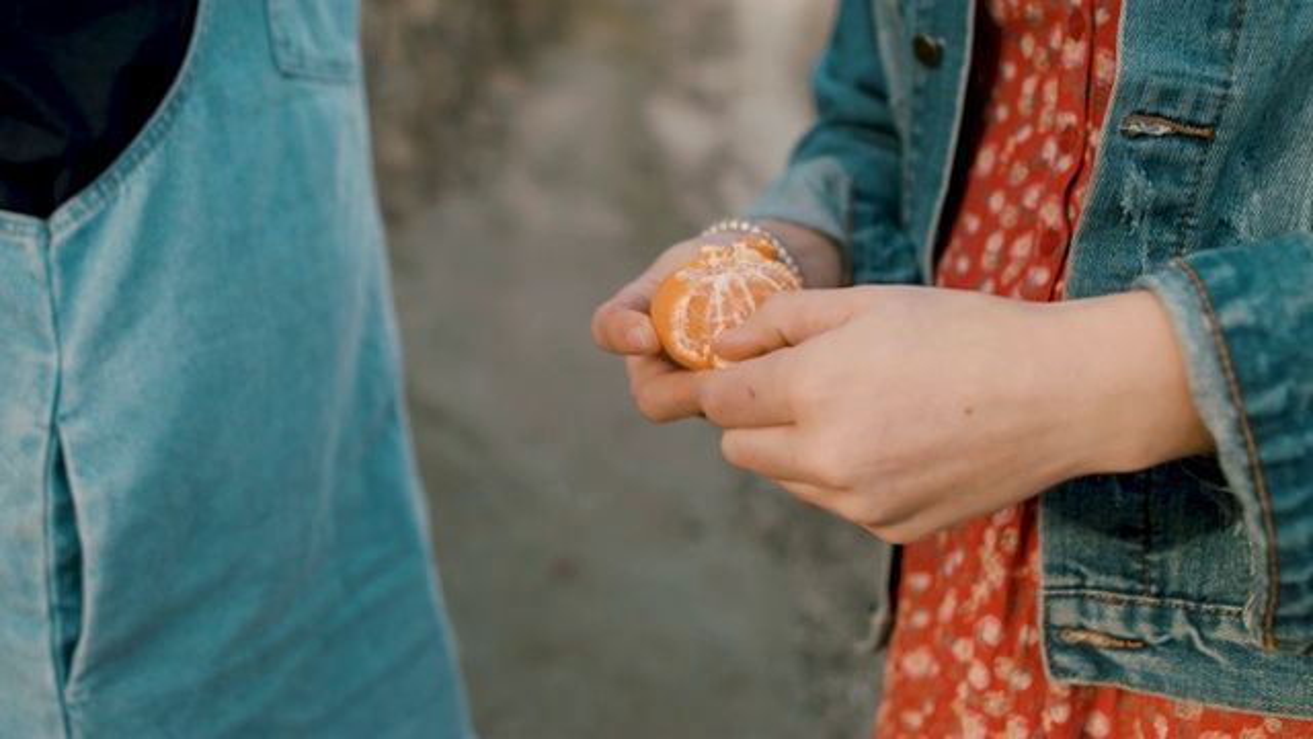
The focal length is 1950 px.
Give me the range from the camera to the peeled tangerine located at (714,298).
65.1 cm from the camera.

